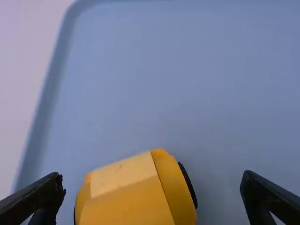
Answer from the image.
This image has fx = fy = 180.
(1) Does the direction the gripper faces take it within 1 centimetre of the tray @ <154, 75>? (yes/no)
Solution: no
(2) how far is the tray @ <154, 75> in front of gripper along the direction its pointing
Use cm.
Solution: 8.4
